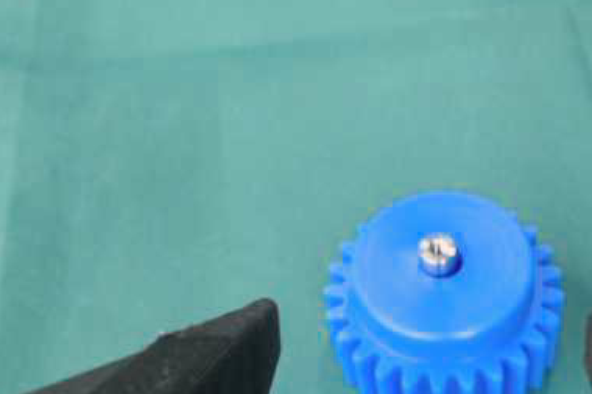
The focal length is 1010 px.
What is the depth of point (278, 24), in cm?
45.3
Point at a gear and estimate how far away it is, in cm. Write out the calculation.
Pixel: (443, 306)
Opposite edges: (326, 311), (561, 311)
Size in the image = 561 − 326 = 235 px
True size ≈ 7.6 cm
Distance = focal length × true size / size in the image = 1010 × 7.6 / 235 = 32.7 cm
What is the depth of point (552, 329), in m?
0.32
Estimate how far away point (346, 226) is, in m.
0.39
